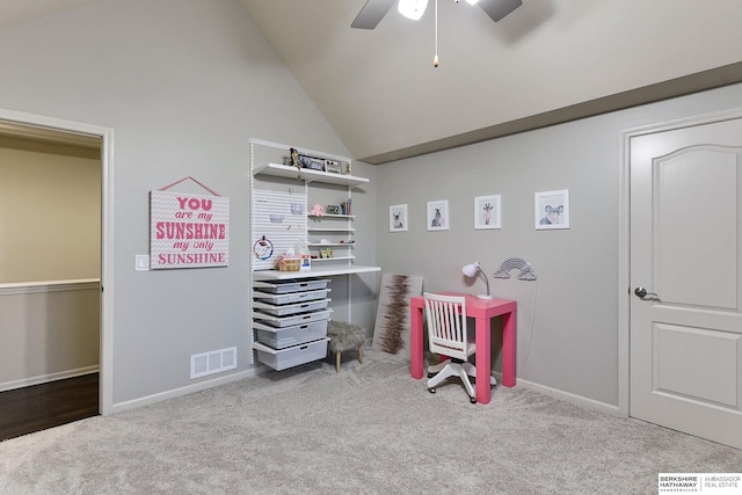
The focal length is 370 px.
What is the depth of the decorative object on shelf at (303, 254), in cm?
364.4
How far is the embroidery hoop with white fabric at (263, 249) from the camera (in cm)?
350.2
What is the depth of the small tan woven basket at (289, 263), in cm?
335.7
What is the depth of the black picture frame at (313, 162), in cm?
376.0
